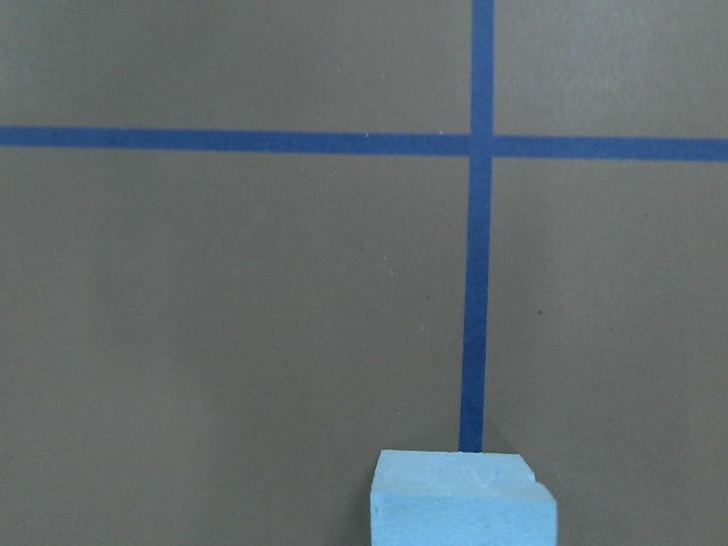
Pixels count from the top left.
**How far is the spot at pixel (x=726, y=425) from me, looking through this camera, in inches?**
8.5 inches.

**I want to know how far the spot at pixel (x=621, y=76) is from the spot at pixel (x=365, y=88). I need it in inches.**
4.5 inches.

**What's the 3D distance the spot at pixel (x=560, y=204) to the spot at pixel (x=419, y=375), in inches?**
3.8 inches.

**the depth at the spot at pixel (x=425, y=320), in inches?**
9.1 inches.

